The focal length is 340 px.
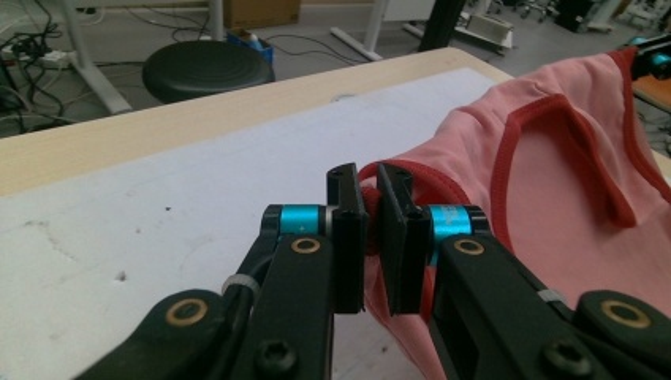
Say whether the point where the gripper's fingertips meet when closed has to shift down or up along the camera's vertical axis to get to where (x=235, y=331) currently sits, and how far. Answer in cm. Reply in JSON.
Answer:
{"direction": "down", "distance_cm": 1.7}

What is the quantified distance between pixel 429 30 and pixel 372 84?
102.7 centimetres

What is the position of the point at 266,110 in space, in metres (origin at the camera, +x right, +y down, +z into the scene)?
(-0.070, -0.081, 0.350)

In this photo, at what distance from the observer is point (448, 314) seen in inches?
2.89

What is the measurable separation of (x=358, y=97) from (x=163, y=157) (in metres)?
0.21

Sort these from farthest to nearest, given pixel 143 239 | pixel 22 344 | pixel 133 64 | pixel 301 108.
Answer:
pixel 133 64 > pixel 301 108 > pixel 143 239 > pixel 22 344

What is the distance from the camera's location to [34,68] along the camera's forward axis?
1.40 m

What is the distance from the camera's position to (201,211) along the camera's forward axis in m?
0.23

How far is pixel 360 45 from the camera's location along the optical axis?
218.3 cm

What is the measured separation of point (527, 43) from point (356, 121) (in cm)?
330.8

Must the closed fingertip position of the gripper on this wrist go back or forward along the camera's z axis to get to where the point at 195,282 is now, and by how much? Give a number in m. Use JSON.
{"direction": "forward", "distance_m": 0.082}

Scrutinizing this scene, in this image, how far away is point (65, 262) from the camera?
0.19 meters

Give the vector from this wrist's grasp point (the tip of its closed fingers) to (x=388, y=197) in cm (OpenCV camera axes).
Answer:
(0.5, -0.5, -1.9)

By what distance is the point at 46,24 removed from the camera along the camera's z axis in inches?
59.44

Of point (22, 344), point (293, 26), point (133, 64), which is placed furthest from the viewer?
point (293, 26)

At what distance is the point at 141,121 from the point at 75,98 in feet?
4.39

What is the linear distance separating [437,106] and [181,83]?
59.3 cm

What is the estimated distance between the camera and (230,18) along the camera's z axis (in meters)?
1.95

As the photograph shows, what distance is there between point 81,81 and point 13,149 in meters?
1.45

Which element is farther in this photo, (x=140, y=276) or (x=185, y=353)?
(x=140, y=276)

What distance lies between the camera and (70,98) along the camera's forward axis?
1.31 meters

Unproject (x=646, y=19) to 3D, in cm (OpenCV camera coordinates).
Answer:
(334.5, -183.0, 368.5)

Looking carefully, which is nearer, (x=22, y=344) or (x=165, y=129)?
(x=22, y=344)

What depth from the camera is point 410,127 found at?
362 millimetres

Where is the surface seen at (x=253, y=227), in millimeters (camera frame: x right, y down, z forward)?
(-55, 25, 231)

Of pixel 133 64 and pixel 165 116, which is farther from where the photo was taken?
pixel 133 64

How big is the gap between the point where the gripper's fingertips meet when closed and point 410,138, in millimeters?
249
